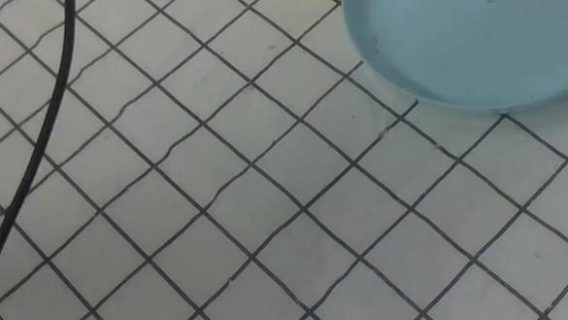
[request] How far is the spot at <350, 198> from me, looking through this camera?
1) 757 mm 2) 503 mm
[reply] 2
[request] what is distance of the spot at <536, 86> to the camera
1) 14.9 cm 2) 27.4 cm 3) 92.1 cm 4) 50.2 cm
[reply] 4
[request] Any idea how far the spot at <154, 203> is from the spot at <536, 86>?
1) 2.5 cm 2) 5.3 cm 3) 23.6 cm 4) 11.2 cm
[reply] 3
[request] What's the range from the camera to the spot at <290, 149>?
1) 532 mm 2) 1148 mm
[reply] 1
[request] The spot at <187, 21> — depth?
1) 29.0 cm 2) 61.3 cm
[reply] 2
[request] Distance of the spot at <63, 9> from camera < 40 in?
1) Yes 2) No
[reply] 1
